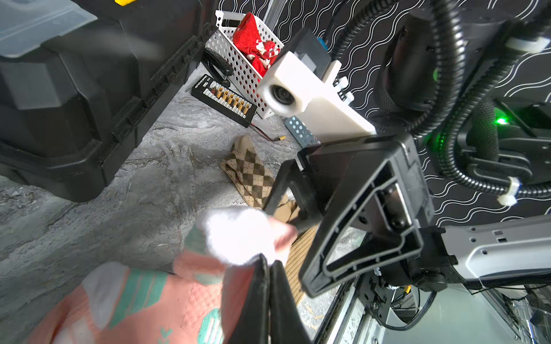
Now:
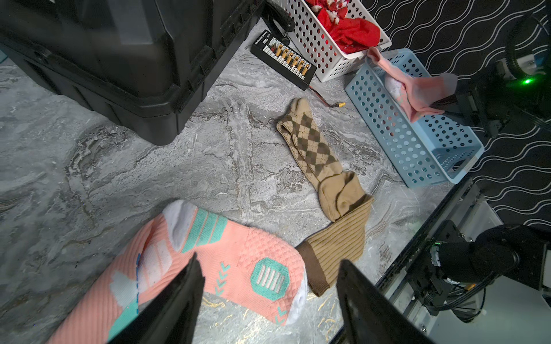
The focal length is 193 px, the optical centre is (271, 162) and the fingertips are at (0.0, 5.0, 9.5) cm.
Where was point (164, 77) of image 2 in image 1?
[80, 134]
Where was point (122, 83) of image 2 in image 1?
[25, 147]
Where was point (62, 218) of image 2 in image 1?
out of view
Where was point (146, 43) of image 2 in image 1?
[51, 105]
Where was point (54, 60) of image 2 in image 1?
out of view
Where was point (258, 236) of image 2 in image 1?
[203, 287]
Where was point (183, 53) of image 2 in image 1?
[102, 109]
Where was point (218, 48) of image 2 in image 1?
[149, 97]
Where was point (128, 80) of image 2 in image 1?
[31, 143]
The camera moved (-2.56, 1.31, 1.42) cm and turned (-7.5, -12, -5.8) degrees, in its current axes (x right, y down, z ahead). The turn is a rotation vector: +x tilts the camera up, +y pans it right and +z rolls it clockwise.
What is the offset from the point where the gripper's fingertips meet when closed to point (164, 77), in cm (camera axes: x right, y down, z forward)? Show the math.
In image 1: (80, 134)
Lens distortion: small, but non-square pixels can throw off triangulation
Depth: about 17.6 cm
Right of the camera: about -9.8 cm
Down from the camera: about -7.3 cm
Offset = (right, down, depth) - fingertips = (-9.8, -7.3, 17.6) - (0.0, 5.0, 9.5) = (-9.8, -12.3, 8.1) cm
Between the fingers? no
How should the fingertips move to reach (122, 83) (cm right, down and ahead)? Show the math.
In image 1: (25, 147)
Lens distortion: small, but non-square pixels can throw off triangulation
Depth: about 17.0 cm
Right of the camera: about -13.1 cm
Down from the camera: about -6.5 cm
Offset = (right, down, depth) - fingertips = (-13.1, -6.5, 17.0) - (0.0, 5.0, 9.5) = (-13.1, -11.5, 7.5) cm
Between the fingers? no
